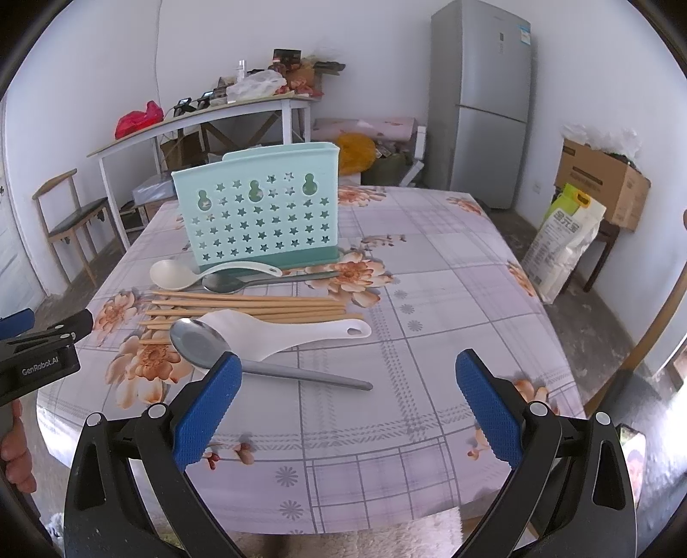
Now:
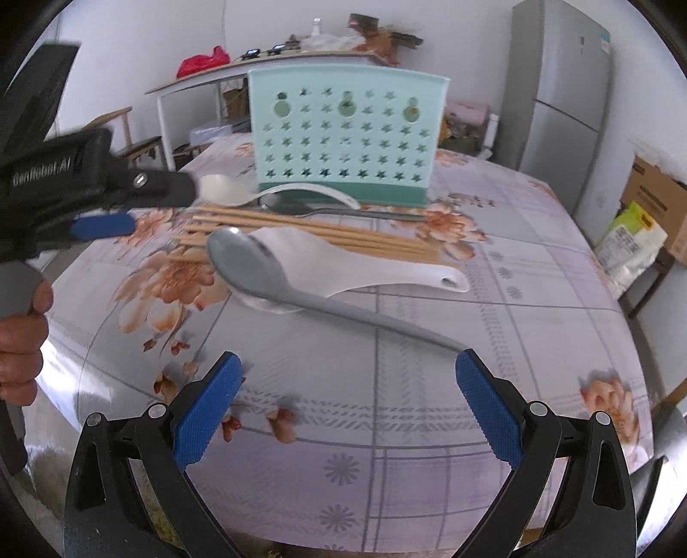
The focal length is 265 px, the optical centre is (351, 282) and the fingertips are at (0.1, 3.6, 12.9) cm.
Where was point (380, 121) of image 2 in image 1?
[284, 200]
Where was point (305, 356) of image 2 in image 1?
[251, 406]
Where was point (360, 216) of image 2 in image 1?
[283, 283]
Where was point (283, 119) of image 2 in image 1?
[206, 212]
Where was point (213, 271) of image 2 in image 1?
[178, 352]
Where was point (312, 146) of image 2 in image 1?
[234, 230]
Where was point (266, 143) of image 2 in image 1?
[197, 233]
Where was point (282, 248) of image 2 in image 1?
[223, 327]
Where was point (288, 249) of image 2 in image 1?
[228, 327]
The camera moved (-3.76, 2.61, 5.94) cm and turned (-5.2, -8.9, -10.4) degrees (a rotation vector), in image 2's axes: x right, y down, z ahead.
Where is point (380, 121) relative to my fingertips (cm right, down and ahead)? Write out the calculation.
Match in image 1: (284, 200)
Lens distortion: too large to triangulate
Estimated depth ~ 21.0 cm
Right of the camera ~ 2.7 cm
Down from the camera ~ -14.8 cm
Offset = (right, down, depth) - fingertips = (2.7, -14.8, 21.0) - (0.1, 3.6, 12.9) = (2.6, -18.4, 8.1) cm
Is that point where the fingertips would close? no
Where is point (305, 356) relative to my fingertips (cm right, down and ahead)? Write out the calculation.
Match in image 1: (251, 406)
Lens distortion: too large to triangulate
Estimated depth ~ 13.7 cm
Right of the camera ~ -2.4 cm
Down from the camera ~ 4.0 cm
Offset = (right, down, depth) - fingertips = (-2.4, 4.0, 13.7) - (0.1, 3.6, 12.9) = (-2.5, 0.4, 0.8) cm
Is that point where the fingertips would close? maybe
